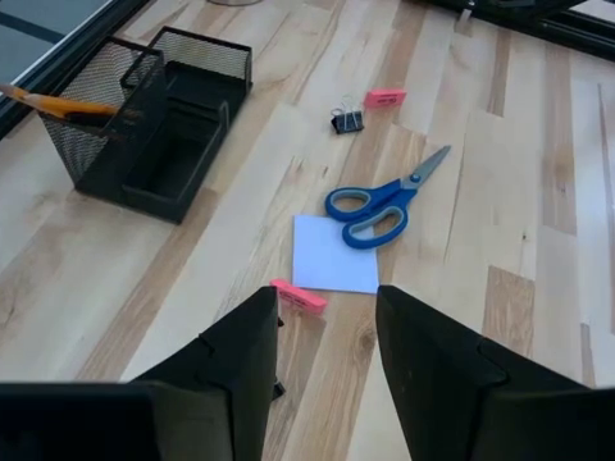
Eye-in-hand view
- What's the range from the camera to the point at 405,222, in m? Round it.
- Roughly 0.40 m
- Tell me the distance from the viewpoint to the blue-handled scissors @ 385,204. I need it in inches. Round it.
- Roughly 16 in
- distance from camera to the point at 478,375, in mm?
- Roughly 61 mm
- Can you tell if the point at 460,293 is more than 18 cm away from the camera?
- Yes
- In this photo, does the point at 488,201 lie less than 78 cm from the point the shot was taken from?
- Yes
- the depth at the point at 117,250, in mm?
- Roughly 351 mm
